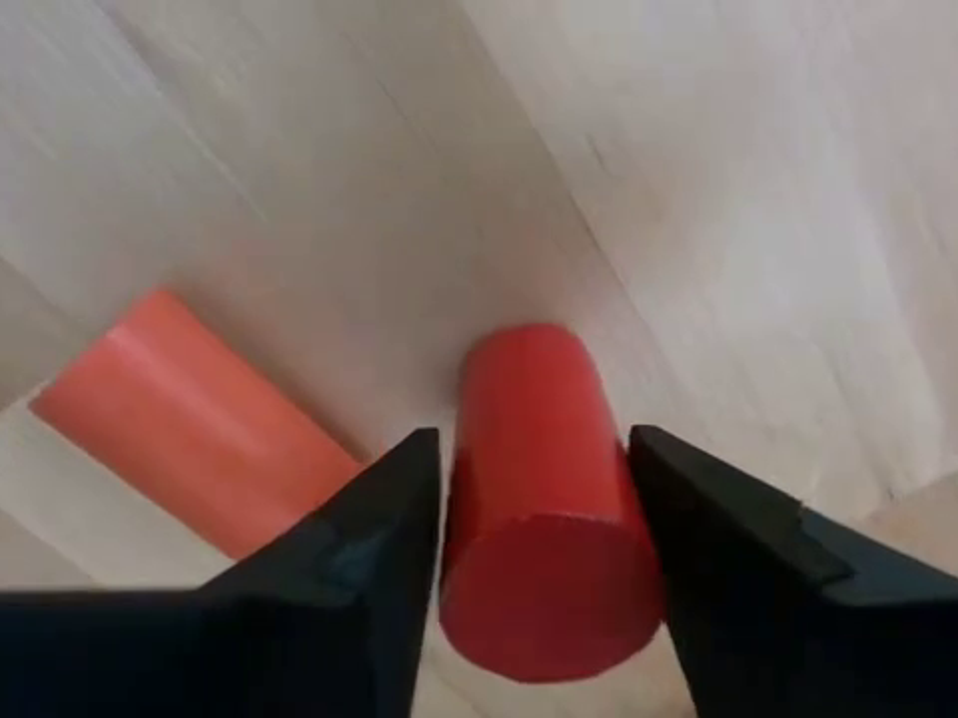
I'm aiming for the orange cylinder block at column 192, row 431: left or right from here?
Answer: left
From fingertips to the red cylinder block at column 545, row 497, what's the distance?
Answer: about 2.8cm
